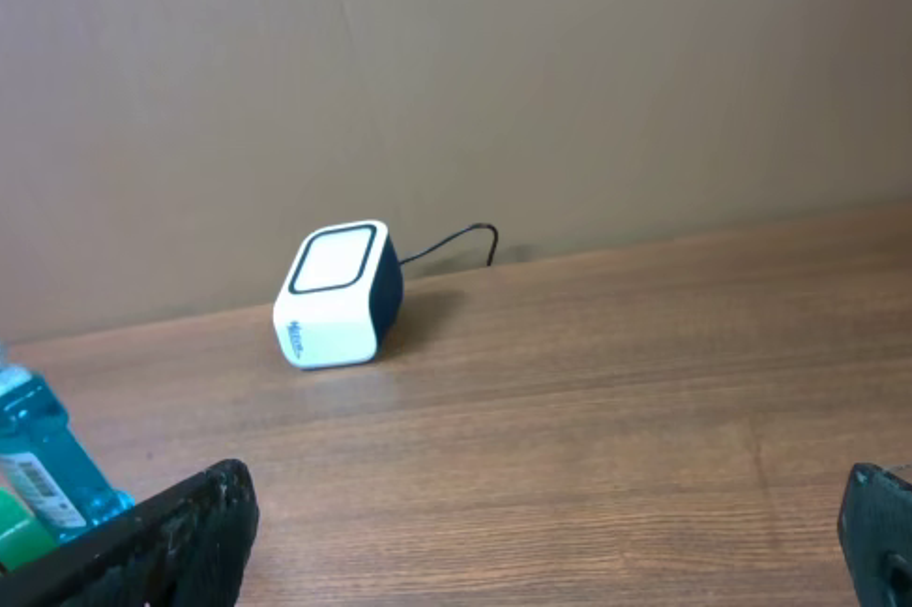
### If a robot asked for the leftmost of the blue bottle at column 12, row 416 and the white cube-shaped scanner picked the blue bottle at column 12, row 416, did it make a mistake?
no

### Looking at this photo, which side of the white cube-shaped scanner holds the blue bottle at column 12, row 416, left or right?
left

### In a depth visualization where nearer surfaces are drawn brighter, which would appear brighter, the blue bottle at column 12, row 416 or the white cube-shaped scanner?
the blue bottle

